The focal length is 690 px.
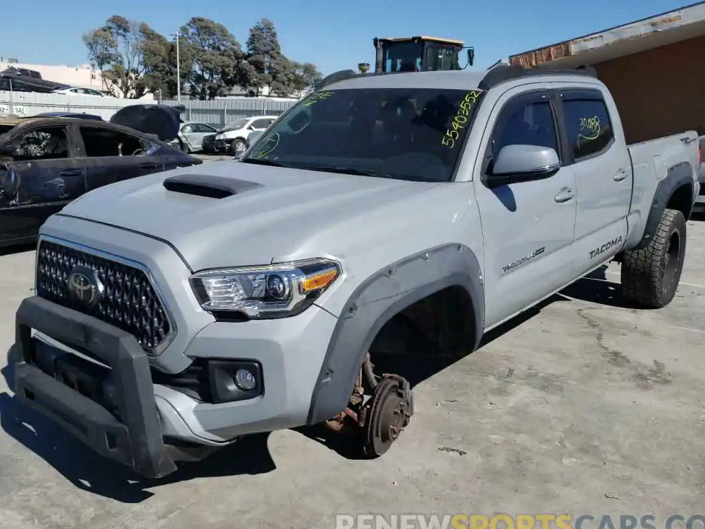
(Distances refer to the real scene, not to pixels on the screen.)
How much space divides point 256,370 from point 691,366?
11.6ft

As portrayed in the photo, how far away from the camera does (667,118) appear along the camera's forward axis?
18727mm

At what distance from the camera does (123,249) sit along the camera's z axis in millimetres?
2729

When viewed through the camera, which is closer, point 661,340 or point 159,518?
point 159,518

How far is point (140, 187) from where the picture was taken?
3482 millimetres

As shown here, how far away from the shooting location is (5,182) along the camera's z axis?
7467 millimetres

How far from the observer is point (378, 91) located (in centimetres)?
424

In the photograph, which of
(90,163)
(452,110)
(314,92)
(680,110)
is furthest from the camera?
(680,110)

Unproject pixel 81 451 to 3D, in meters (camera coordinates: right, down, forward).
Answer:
(-1.38, 0.95, 3.52)

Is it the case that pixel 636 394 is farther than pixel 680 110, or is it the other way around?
pixel 680 110

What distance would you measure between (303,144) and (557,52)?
1441 centimetres

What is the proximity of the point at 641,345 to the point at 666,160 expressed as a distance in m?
1.62

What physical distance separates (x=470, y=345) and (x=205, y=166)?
1911mm

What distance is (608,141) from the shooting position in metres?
5.06

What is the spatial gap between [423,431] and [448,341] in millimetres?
574

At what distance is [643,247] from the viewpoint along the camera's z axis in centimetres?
577

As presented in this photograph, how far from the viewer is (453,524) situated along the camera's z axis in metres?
2.98

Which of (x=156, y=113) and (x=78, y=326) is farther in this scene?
(x=156, y=113)

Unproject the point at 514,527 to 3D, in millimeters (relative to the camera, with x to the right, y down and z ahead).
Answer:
(690, 1122, 2981)

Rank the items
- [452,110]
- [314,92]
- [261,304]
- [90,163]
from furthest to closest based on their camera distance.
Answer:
[90,163] > [314,92] > [452,110] > [261,304]

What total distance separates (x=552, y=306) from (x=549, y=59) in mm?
12442

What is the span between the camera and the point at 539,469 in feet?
11.3

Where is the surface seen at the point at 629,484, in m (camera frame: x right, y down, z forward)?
(1.31, 1.04, 3.31)
